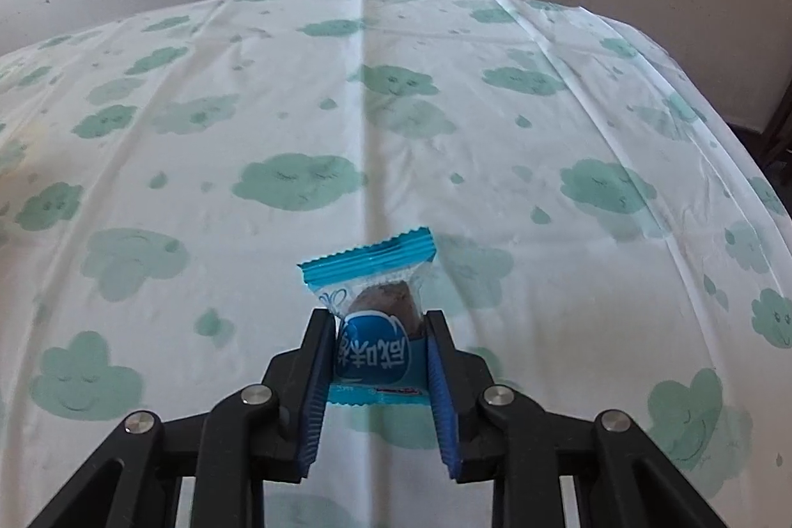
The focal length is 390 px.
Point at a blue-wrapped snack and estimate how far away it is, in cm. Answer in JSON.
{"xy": [363, 282], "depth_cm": 11.8}
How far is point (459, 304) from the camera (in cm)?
16.4
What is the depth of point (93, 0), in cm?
92.8
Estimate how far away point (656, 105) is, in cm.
28.7
